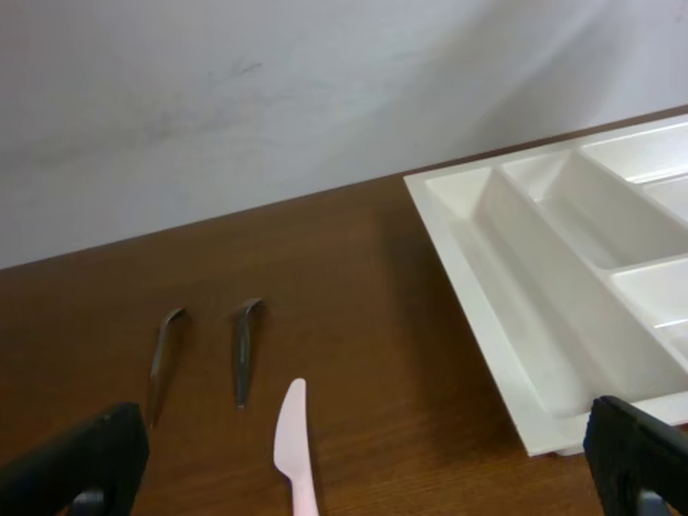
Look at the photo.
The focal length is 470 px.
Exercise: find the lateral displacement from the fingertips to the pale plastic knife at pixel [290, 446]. 5.0 cm to the left to line up with the pale plastic knife at pixel [290, 446].
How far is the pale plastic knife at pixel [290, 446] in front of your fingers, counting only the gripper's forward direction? Still 13.9 cm.
